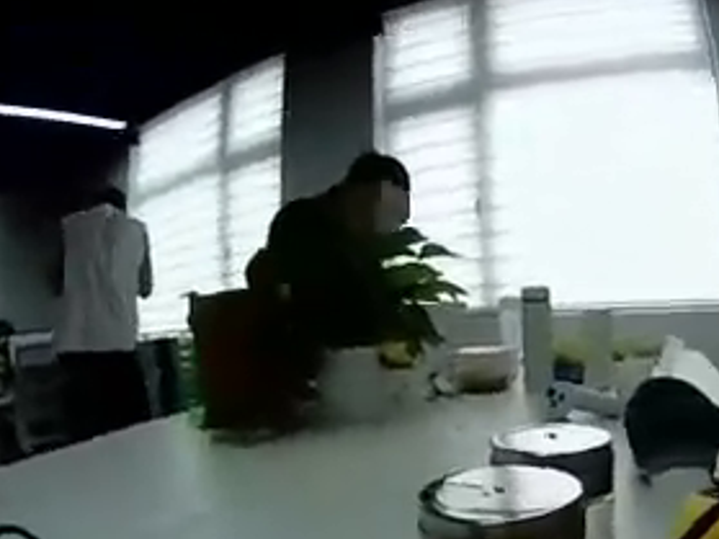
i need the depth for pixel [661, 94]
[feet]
7.0 ft.
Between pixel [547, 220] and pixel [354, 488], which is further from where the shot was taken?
Pixel [547, 220].
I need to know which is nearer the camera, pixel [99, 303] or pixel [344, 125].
Pixel [99, 303].
